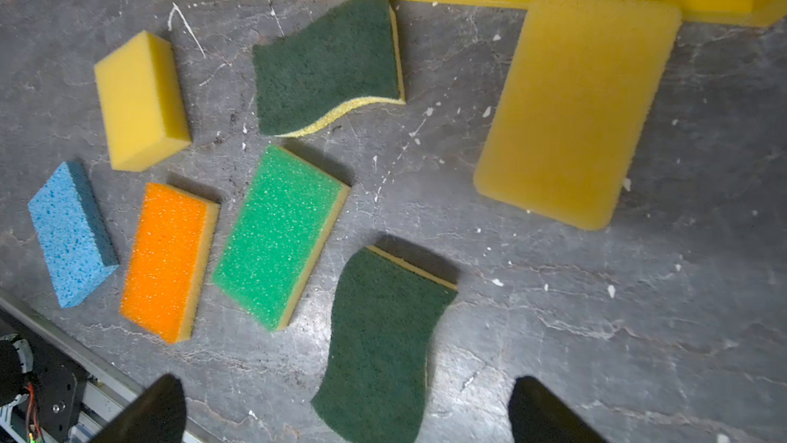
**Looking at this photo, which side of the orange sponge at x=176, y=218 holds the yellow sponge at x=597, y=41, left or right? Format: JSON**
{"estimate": "right"}

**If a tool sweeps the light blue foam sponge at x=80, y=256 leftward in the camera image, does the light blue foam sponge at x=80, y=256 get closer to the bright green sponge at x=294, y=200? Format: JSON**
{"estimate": "no"}

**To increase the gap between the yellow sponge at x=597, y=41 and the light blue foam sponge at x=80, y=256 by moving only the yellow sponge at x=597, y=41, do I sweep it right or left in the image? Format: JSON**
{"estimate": "right"}

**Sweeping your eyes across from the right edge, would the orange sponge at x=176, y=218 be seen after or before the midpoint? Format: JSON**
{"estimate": "after"}

